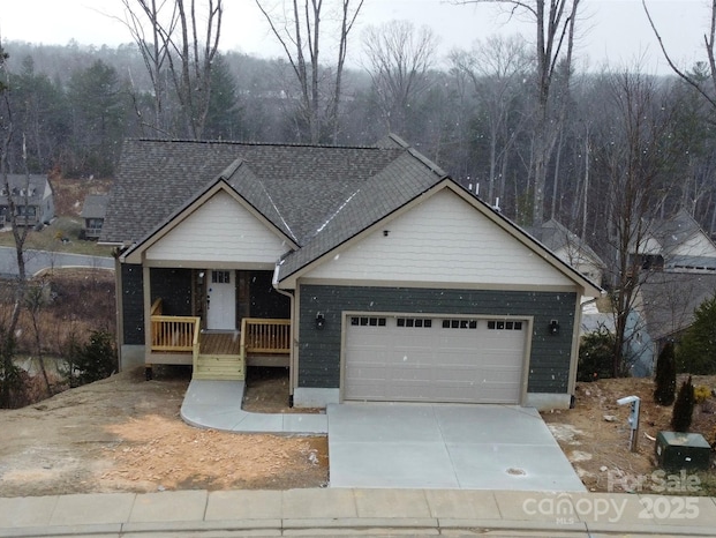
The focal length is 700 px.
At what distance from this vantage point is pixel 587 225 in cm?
4861

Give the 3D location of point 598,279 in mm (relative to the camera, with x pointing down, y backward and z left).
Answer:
(527, -33572, -11615)

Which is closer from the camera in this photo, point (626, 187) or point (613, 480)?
point (613, 480)

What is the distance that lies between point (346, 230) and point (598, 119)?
43826 mm

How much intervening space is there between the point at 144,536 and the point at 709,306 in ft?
51.4

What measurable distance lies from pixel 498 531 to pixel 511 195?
159 feet

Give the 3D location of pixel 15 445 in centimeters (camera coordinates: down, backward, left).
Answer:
(289, -1145, 563)

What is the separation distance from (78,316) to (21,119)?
101ft

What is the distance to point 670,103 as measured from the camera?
40.3m

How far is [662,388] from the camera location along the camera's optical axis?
46.1ft

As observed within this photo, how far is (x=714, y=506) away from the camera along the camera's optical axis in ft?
34.1

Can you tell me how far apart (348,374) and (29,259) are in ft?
102

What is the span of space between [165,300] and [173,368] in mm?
1622

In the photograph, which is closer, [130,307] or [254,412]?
[254,412]

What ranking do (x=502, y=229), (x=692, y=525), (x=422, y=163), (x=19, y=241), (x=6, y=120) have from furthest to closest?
(x=6, y=120) > (x=19, y=241) > (x=422, y=163) > (x=502, y=229) > (x=692, y=525)

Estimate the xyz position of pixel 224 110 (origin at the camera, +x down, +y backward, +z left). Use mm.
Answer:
(-12702, -55772, 10717)

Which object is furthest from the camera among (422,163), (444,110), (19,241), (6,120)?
(444,110)

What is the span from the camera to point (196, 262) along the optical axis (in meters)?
14.8

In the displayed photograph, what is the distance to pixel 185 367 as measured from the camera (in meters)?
16.6

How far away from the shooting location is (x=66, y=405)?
45.7ft

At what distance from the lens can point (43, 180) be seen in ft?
168

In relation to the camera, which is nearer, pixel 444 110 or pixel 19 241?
pixel 19 241

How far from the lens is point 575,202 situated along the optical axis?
1890 inches
